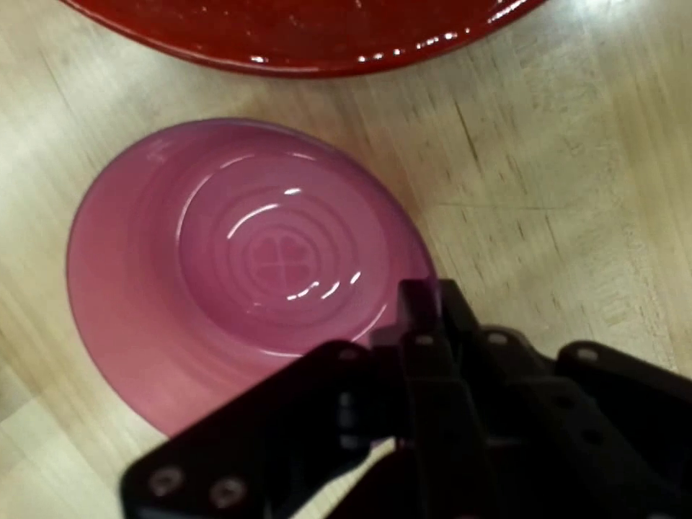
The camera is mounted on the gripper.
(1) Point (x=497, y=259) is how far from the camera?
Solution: 22.1 cm
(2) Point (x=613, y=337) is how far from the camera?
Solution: 23.7 cm
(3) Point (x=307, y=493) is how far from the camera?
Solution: 10.7 cm
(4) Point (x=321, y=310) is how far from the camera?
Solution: 21.2 cm
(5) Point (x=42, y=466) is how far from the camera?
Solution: 24.5 cm
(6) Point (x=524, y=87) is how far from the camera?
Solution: 19.7 cm
